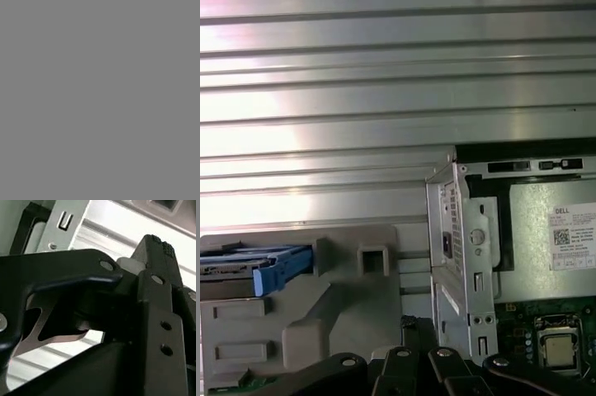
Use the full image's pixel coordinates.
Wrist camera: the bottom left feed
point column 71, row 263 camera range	4 in.
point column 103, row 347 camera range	4 in.
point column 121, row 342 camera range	4 in.
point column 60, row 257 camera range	4 in.
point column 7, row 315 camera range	3 in.
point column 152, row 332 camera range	3 in.
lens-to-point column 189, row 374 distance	4 in.
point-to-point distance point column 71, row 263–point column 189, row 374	2 in.
